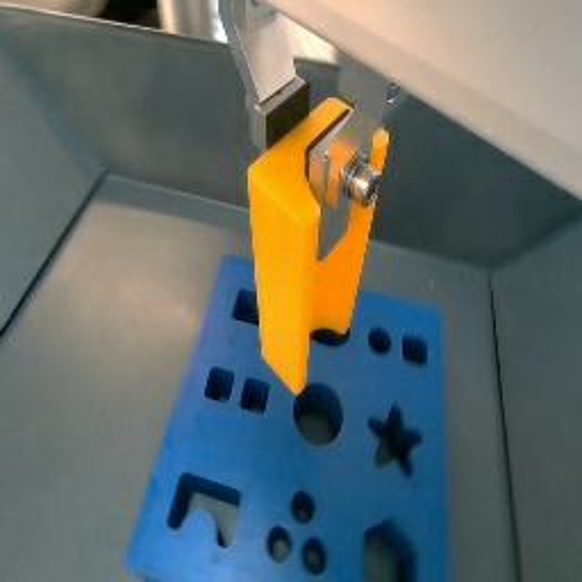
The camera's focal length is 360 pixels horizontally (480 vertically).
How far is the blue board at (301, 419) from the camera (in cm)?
31.0
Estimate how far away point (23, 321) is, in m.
0.395
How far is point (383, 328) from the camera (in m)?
0.348
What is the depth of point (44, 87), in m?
0.459
